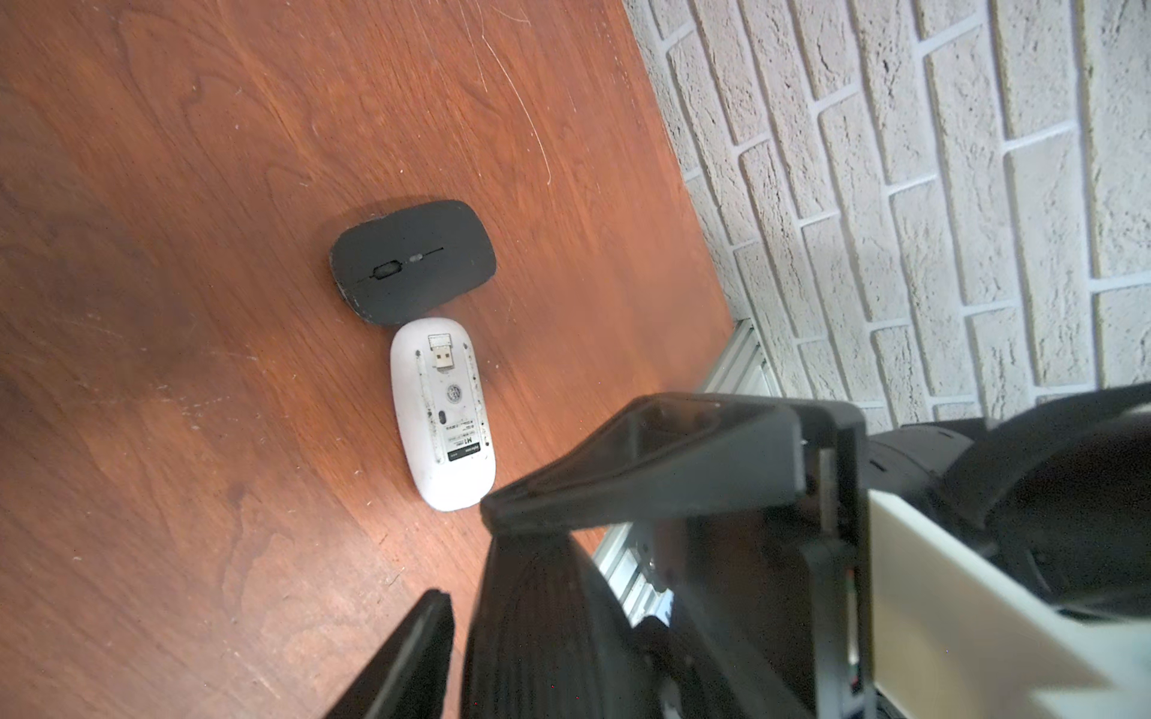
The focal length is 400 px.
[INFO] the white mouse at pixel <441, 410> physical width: 5 centimetres
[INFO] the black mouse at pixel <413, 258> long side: 11 centimetres
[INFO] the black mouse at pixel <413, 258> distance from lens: 25 centimetres
